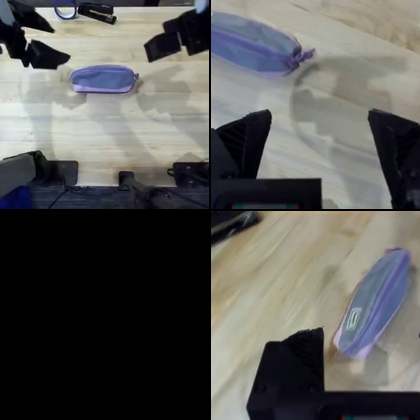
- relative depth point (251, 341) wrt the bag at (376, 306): 65 mm
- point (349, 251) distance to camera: 459 mm
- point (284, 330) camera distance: 416 mm
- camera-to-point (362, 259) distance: 455 mm
